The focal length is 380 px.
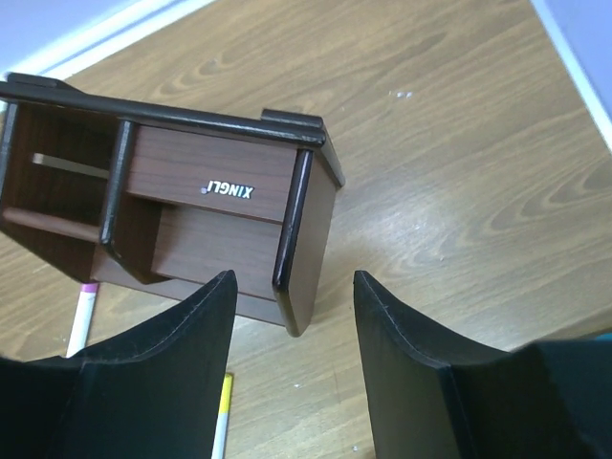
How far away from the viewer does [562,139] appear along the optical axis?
0.975 ft

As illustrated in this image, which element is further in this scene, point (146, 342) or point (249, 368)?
point (249, 368)

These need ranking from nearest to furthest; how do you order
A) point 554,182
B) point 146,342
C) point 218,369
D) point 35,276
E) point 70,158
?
1. point 146,342
2. point 218,369
3. point 70,158
4. point 554,182
5. point 35,276

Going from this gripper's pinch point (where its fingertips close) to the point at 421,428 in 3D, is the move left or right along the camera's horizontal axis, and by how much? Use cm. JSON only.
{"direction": "right", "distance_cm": 2.5}

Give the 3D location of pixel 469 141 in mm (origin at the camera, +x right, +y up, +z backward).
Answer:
(133, 74, -308)

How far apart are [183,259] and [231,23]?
23.6cm

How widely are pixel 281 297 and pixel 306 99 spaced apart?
201 mm

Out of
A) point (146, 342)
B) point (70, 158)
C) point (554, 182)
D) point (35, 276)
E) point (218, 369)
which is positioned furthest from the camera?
point (35, 276)

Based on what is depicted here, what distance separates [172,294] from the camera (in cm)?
29.0

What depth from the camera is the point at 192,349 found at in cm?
9.6

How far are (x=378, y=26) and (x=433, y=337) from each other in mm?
320

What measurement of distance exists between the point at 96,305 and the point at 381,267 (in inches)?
10.38

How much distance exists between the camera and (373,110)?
322 millimetres

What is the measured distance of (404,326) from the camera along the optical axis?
3.51 inches

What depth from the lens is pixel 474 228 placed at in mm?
302

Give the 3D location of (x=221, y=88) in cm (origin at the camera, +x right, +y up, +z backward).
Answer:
(-8.0, 13.2, -34.4)

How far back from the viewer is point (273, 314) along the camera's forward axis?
278 millimetres

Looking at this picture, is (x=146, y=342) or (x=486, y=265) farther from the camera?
(x=486, y=265)

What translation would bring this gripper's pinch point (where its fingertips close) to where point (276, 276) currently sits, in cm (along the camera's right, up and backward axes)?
(-1.0, -0.3, -4.1)

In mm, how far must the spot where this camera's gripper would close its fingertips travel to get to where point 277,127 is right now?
78

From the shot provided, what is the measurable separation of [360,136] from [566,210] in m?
0.175

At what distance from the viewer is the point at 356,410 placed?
30.6 centimetres

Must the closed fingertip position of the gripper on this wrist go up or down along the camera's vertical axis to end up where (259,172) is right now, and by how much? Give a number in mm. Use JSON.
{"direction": "up", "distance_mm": 50}

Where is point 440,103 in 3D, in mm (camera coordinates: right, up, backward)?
(111, 107, -314)

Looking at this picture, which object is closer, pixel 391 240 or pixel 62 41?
pixel 391 240

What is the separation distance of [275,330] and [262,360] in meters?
0.028

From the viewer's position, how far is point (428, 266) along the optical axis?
30.5 centimetres
